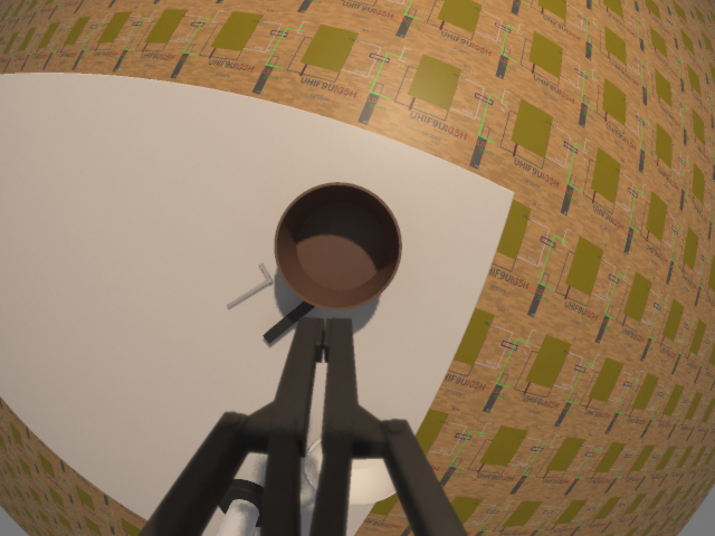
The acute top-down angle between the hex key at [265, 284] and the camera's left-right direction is 30°.
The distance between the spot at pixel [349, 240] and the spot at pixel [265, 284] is 10.0 cm.
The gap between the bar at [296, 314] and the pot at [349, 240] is 0.6 cm.
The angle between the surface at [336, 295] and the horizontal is 82°.
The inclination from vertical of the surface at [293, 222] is 7°.
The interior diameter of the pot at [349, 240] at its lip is 10.5 cm.
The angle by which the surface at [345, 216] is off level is 0°.
